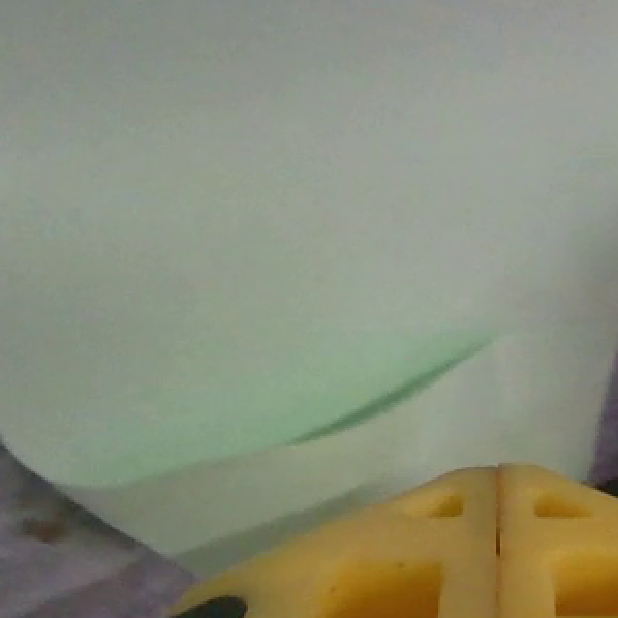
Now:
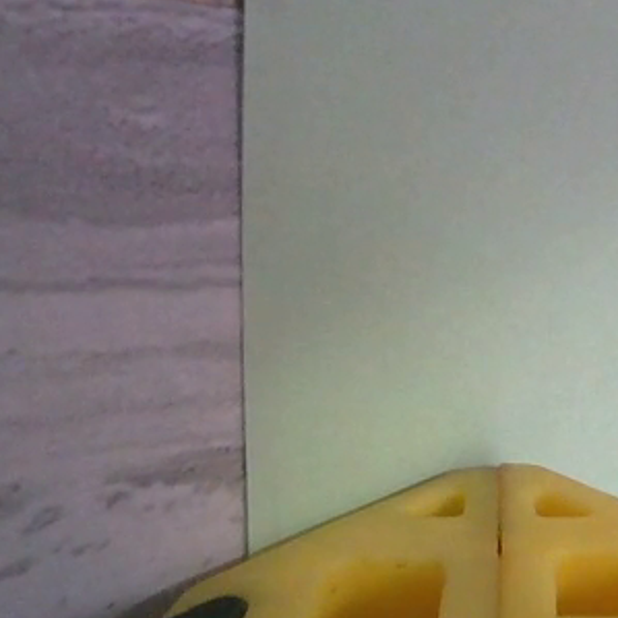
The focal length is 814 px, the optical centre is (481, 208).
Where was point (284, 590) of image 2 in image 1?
on the gripper
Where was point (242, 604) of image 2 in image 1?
on the gripper
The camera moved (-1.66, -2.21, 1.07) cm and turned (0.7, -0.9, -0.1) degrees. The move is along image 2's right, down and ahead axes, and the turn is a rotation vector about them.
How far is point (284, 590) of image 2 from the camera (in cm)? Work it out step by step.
Match in image 1: it moves with the camera, so can't triangulate
Estimated depth ~ 6.5 cm
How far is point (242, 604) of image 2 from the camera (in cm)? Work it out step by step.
Match in image 1: it moves with the camera, so can't triangulate
Estimated depth ~ 6.3 cm
